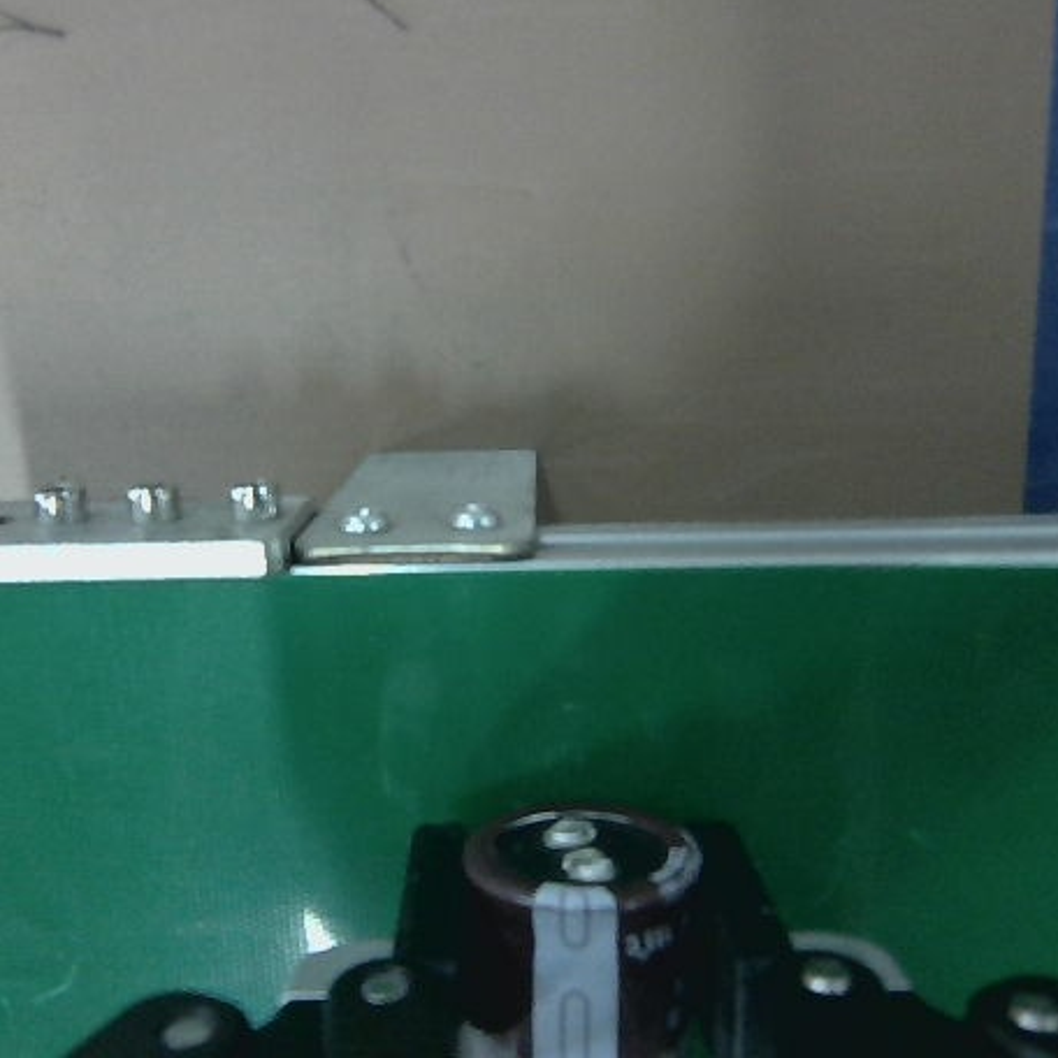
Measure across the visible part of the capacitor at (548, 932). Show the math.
Physical size ~ 2.7 cm
Edges: (467, 932), (692, 932)
Size in the image = 692 - 467 = 225 px
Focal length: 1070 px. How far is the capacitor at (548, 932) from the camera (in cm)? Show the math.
Distance from the camera = focal length * physical size / size in the image = 1070 * 2.7 / 225 = 12.8 cm
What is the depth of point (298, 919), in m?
0.161
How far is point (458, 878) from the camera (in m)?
0.140
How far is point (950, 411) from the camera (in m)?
0.206
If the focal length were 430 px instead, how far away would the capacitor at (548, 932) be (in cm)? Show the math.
Distance from the camera = focal length * physical size / size in the image = 430 * 2.7 / 225 = 5.2 cm
